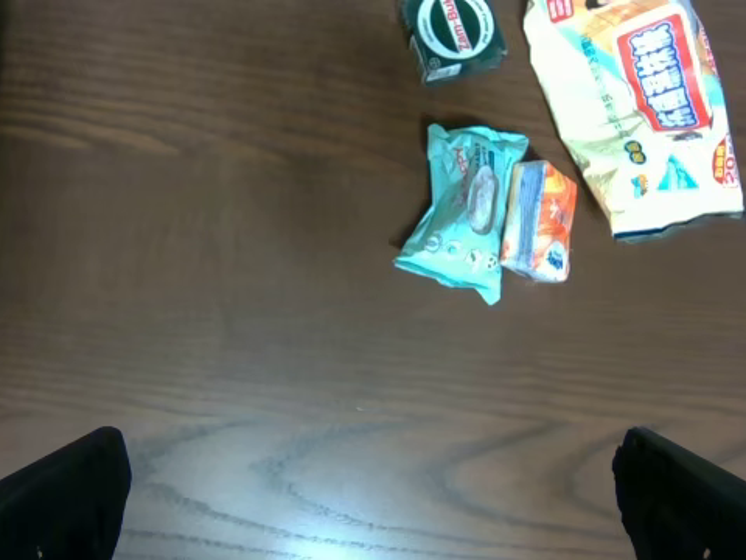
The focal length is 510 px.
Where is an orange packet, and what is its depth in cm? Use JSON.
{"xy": [544, 192], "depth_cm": 33.0}
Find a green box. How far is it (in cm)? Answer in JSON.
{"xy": [454, 31], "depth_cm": 35.7}
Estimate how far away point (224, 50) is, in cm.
36.1
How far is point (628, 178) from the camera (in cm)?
33.8
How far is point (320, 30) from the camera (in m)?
0.37
